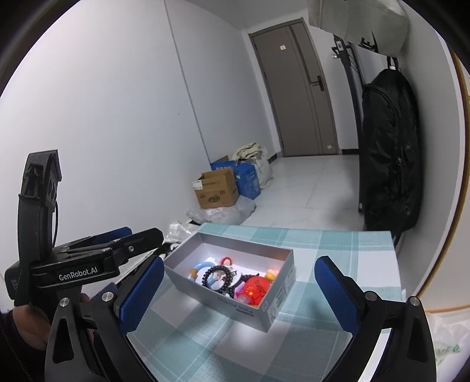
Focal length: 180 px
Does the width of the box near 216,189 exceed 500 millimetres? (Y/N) N.
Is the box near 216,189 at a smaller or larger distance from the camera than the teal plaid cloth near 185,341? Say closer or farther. Farther.
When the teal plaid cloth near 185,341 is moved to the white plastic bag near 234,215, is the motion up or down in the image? Up.
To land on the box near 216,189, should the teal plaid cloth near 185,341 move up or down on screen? Up.
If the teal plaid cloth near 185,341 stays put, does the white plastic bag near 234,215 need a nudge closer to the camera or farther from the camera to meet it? Closer.
